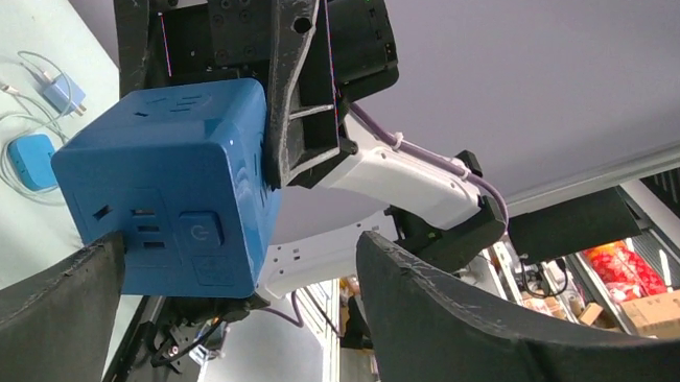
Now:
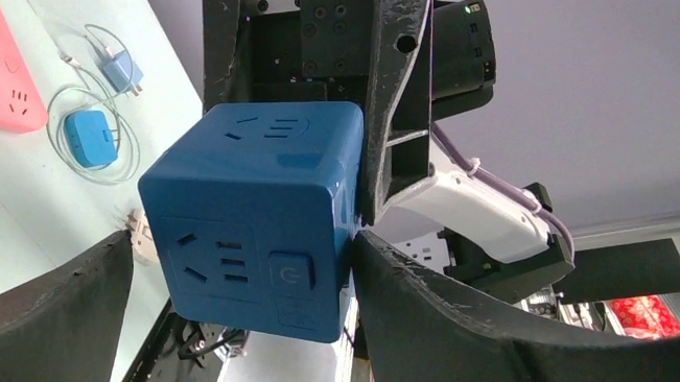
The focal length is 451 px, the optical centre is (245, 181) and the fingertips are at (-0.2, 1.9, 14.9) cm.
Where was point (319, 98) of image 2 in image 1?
[224, 78]
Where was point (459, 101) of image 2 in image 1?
[370, 82]
